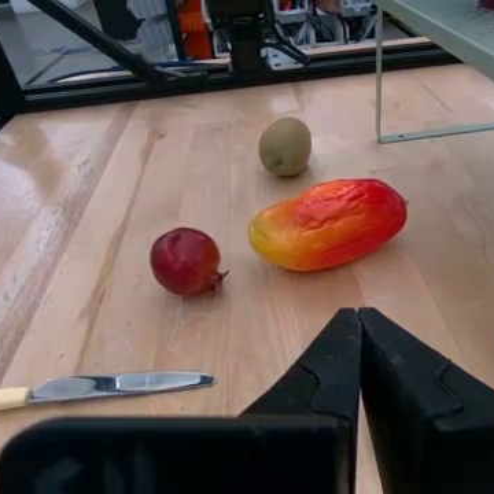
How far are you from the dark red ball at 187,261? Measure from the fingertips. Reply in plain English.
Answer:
The straight-line distance between the gripper tips and the dark red ball at 187,261 is 0.217 metres.
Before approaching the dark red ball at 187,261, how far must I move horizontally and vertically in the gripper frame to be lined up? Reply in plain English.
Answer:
To center the dark red ball at 187,261 on the tool axis, the gripper moves 0.098 metres to the left and 0.060 metres down.
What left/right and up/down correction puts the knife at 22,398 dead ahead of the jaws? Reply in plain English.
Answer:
The alignment correction needed for the knife at 22,398 in the gripper frame is 0.182 metres to the left and 0.118 metres down.
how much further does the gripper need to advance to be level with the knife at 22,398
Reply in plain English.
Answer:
The along-axis distance from the fingertips to the knife at 22,398 works out to 0.114 metres.
